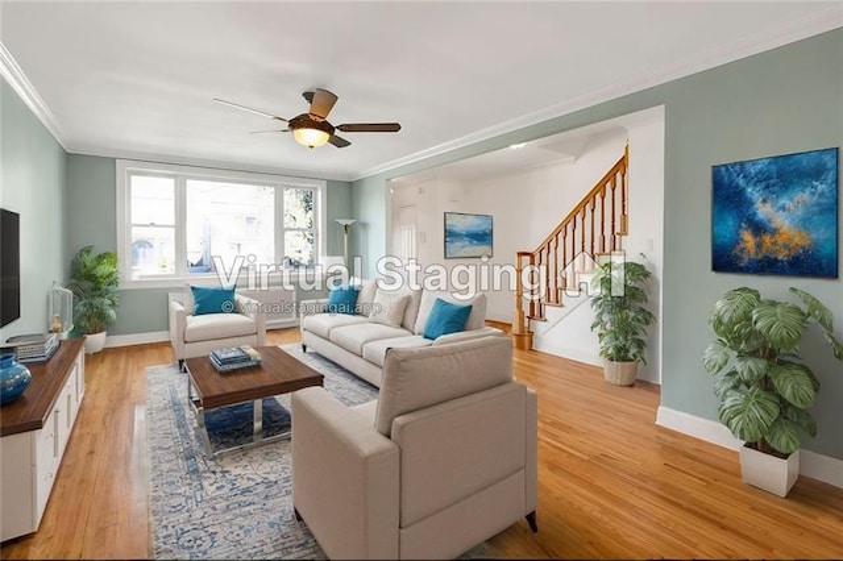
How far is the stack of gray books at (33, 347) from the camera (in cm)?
270.9
